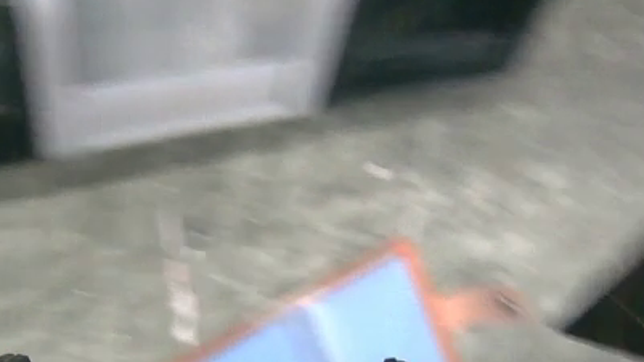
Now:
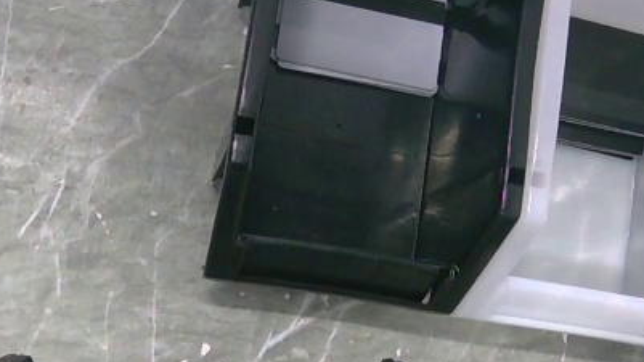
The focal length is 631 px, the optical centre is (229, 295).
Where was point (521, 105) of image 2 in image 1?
out of view
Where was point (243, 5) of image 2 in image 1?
out of view
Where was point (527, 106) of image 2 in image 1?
out of view
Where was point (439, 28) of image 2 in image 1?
out of view
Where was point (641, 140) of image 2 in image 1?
out of view
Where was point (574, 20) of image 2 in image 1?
out of view
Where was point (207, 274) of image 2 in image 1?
out of view
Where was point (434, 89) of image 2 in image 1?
out of view
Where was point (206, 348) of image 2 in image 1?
out of view
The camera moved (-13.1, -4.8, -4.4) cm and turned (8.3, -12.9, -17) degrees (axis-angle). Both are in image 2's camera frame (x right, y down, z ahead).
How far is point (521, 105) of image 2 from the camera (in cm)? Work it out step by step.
Same point in image 1: out of view, so can't triangulate
Estimated depth ≈ 25.5 cm
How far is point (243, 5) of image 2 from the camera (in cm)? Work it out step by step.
Same point in image 1: out of view, so can't triangulate
Estimated depth ≈ 32.0 cm
